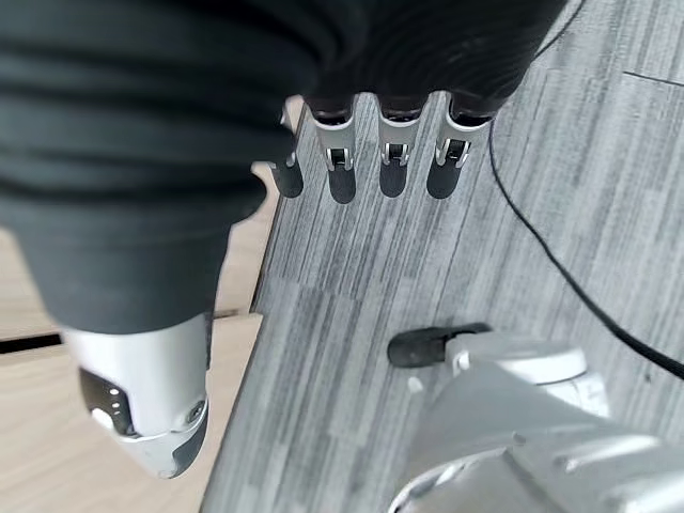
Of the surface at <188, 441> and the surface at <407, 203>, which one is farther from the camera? The surface at <407, 203>
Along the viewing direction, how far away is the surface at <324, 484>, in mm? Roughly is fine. About 632 mm
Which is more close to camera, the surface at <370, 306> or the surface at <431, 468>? The surface at <431, 468>
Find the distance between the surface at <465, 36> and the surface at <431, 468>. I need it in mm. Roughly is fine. About 236 mm
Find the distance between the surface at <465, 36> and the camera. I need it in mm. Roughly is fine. About 66 mm
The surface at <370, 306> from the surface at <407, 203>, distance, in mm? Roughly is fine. About 197 mm
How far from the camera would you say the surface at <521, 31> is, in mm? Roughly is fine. About 67 mm
